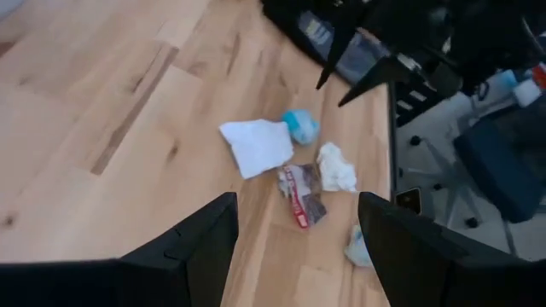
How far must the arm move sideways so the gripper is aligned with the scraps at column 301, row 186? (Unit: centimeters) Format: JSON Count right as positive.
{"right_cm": 2.2}
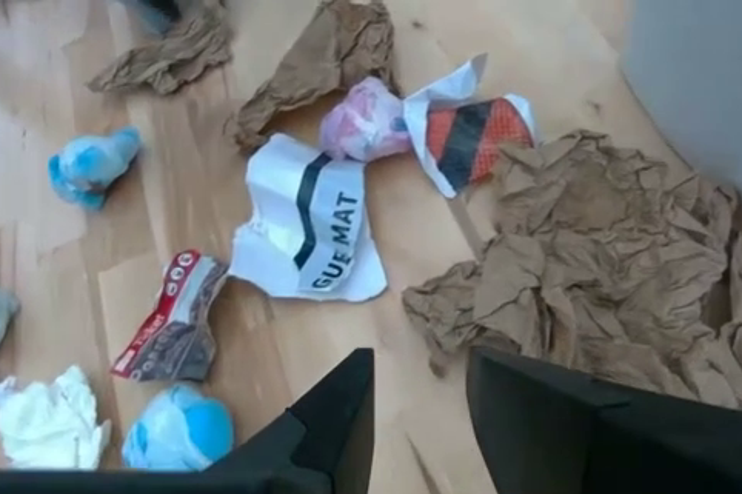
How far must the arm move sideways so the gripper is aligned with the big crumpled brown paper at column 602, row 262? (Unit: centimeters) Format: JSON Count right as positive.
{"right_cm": 10.3}
